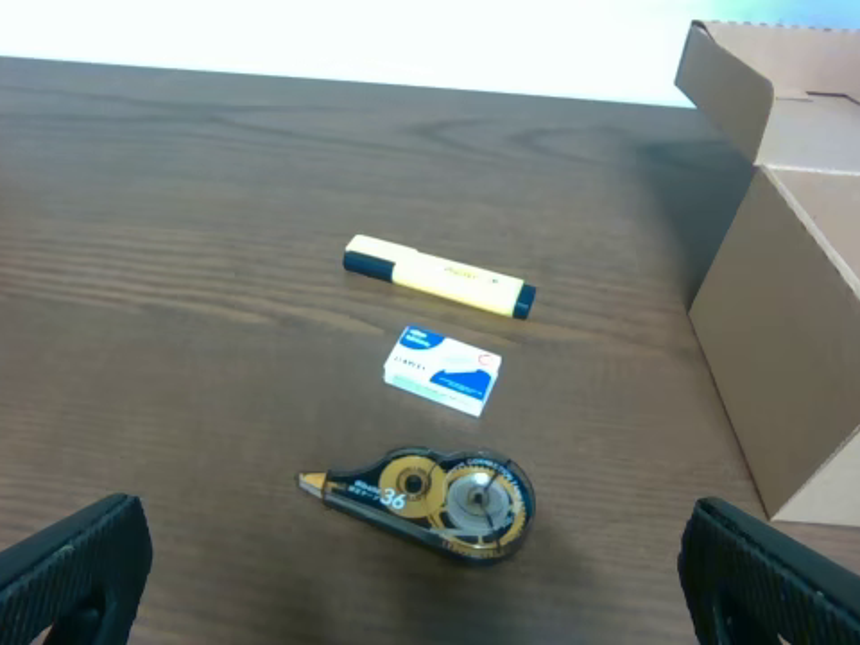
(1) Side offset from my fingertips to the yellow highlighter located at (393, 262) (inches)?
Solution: Left 0.4 inches.
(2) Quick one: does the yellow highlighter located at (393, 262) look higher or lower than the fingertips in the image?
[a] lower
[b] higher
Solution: b
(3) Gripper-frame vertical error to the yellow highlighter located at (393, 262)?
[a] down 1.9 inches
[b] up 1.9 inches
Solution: a
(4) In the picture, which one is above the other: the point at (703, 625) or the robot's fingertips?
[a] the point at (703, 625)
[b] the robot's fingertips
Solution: b
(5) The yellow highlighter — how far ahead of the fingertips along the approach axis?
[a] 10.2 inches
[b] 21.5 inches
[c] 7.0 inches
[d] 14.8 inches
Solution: a
